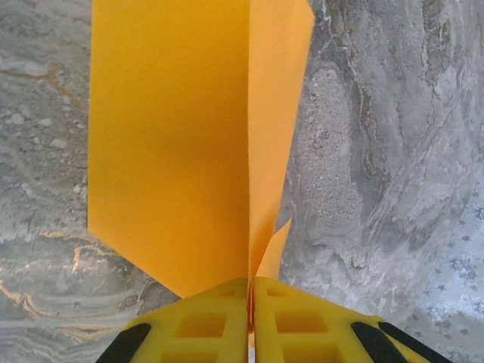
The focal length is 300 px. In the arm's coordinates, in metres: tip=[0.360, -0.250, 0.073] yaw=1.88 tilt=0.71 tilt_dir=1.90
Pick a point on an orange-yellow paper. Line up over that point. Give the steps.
Orange-yellow paper: at (197, 79)
Where the gripper would land: (183, 235)
Error right in the picture ≈ 0.015 m
Error up in the picture ≈ 0.059 m
Picture right, in the arm's axes = (cos(yaw), sin(yaw)) = (cos(1.88), sin(1.88)) = (-0.304, 0.953)
Picture up, in the arm's axes = (-sin(yaw), cos(yaw)) = (-0.953, -0.304)
Move = error right × picture right + error up × picture up = 0.015 × (-0.304, 0.953) + 0.059 × (-0.953, -0.304) = (-0.061, -0.004) m
New position = tip + move = (0.360, -0.250) + (-0.061, -0.004) = (0.299, -0.254) m
Length of the move = √((-0.061)² + (-0.004)²) = 0.061 m
Already lined up (within 0.02 m)? 0.061 ≥ 0.02, so no
